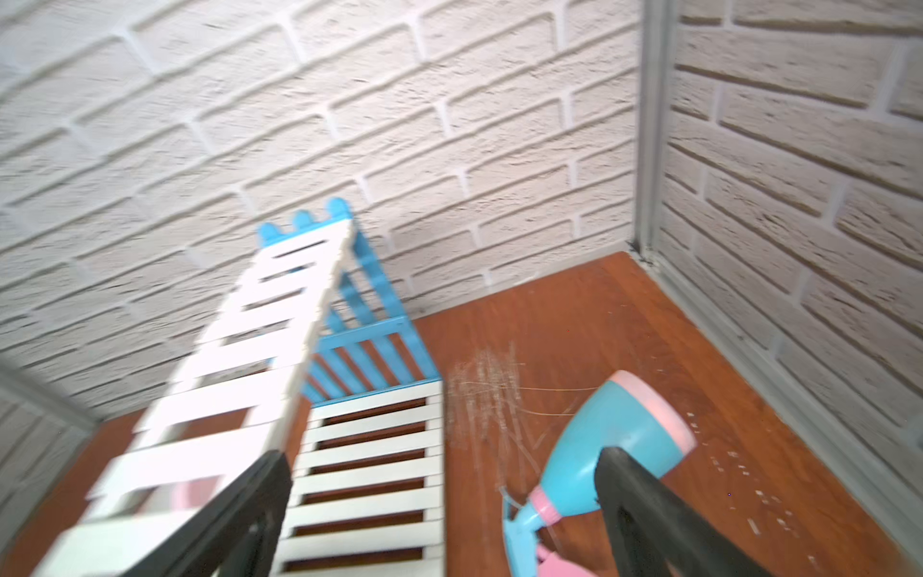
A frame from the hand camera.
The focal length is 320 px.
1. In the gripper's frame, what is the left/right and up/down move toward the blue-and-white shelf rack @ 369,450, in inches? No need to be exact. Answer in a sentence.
The sideways and vertical offset from the gripper's axis to the blue-and-white shelf rack @ 369,450 is 4 in left and 12 in down.
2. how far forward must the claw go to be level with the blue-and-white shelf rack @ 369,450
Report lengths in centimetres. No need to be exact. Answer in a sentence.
The axial distance from the jaws to the blue-and-white shelf rack @ 369,450 is 24 cm.
